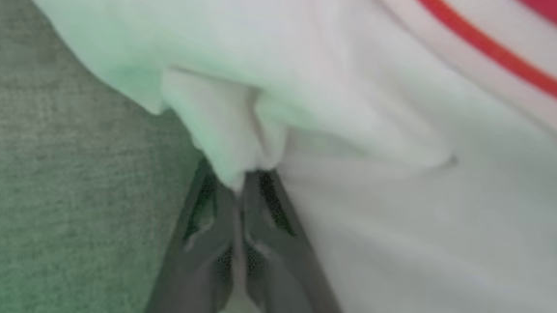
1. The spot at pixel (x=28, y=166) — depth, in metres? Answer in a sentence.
The spot at pixel (x=28, y=166) lies at roughly 0.090 meters from the camera.
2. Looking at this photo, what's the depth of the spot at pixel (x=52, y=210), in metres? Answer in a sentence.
The range from the camera to the spot at pixel (x=52, y=210) is 0.091 meters.
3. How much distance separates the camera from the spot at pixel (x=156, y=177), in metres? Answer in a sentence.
The camera sees the spot at pixel (x=156, y=177) at a depth of 0.094 meters.
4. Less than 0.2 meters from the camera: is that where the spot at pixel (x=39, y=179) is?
Yes
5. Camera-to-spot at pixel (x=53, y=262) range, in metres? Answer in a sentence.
The distance between the lens and the spot at pixel (x=53, y=262) is 0.092 meters.
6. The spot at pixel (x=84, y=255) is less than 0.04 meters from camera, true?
No
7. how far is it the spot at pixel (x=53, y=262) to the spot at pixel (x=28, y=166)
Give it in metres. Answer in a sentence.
The segment joining the spot at pixel (x=53, y=262) and the spot at pixel (x=28, y=166) has a length of 0.019 meters.
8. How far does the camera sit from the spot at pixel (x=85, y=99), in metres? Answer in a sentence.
Seen from the camera, the spot at pixel (x=85, y=99) lies at a depth of 0.090 meters.
